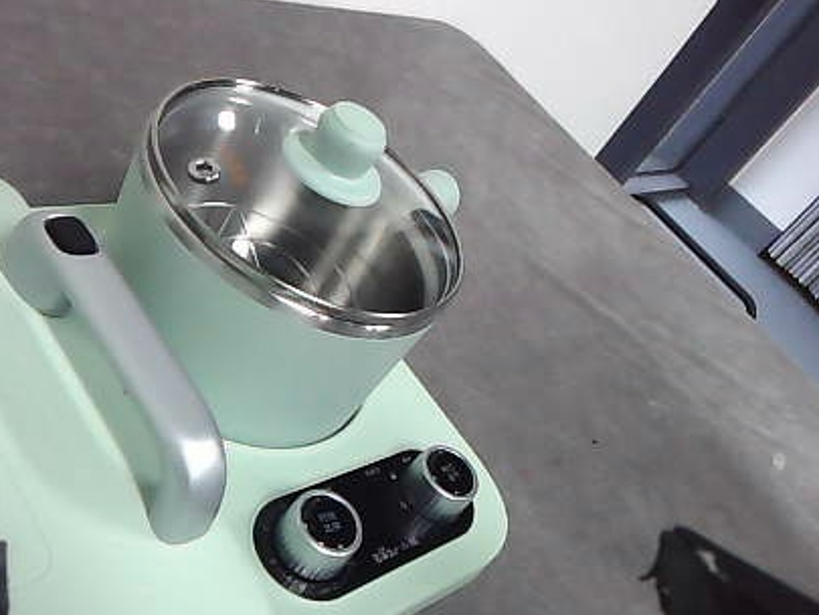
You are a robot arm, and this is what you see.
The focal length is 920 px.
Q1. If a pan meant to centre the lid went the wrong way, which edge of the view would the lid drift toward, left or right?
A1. left

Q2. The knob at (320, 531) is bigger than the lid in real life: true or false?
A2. false

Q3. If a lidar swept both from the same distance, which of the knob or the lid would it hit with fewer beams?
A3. the knob

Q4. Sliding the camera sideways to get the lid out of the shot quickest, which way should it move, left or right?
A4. right

